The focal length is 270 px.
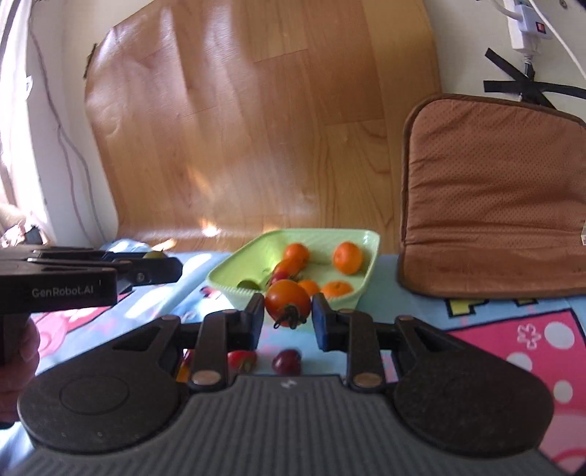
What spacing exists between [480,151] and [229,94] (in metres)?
0.40

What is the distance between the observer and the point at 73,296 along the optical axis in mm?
97

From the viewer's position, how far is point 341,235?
1.221ft

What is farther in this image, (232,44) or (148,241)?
(148,241)

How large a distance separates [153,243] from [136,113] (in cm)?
30.4

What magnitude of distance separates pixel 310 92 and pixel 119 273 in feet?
1.13

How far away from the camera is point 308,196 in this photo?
0.45 meters

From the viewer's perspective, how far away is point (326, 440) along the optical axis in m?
0.04

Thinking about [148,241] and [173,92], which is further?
[148,241]

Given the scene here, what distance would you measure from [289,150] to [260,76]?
12.9 cm

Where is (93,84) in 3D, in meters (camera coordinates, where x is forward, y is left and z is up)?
(0.487, 0.492, 0.384)

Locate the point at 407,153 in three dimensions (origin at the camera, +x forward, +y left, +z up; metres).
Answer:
(0.353, -0.174, 0.116)

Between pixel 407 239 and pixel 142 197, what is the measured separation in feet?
1.90

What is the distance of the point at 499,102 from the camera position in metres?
0.26

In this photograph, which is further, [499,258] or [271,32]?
[271,32]

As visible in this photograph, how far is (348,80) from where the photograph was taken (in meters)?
0.33

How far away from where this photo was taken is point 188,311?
1.051 feet

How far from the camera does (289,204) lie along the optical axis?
470 millimetres

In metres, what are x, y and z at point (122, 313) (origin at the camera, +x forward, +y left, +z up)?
(0.332, 0.235, -0.114)

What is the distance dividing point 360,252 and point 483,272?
0.17m

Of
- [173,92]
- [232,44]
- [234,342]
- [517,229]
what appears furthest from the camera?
[173,92]

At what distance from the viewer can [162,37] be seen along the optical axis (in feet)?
1.28

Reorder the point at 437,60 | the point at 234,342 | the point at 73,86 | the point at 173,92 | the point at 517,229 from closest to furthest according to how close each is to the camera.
the point at 234,342 → the point at 437,60 → the point at 517,229 → the point at 173,92 → the point at 73,86
